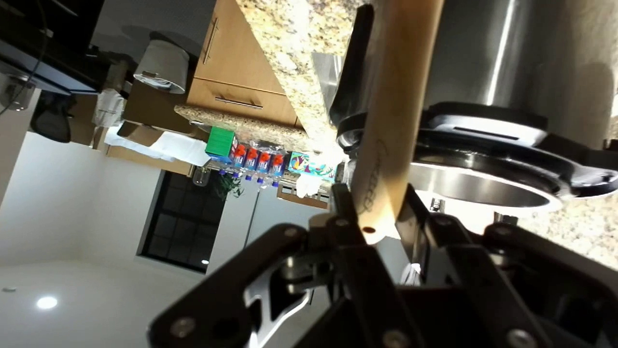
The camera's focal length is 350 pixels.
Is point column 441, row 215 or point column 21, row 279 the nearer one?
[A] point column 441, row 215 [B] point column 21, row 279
[A]

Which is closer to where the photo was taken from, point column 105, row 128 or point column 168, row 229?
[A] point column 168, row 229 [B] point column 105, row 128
[B]

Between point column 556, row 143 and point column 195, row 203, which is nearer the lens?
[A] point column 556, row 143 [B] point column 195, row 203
[A]

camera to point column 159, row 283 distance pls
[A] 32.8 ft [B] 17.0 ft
[B]

